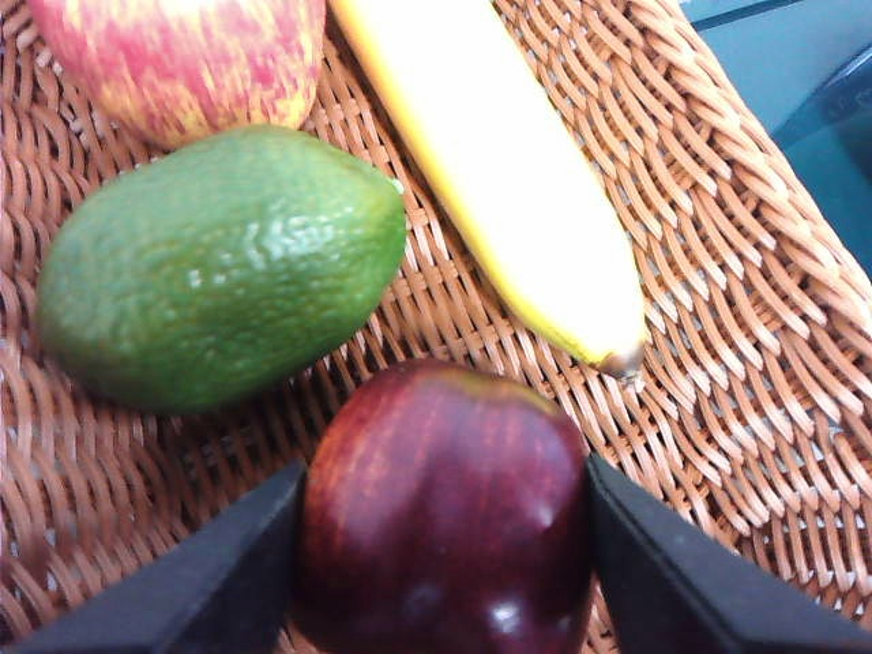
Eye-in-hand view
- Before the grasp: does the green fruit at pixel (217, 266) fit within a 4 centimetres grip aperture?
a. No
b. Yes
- a.
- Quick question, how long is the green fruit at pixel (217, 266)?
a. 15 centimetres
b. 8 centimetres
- b.
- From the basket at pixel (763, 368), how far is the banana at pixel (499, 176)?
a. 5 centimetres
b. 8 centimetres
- b.
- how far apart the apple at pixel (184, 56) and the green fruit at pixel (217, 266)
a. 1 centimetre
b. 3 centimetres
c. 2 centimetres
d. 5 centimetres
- d.
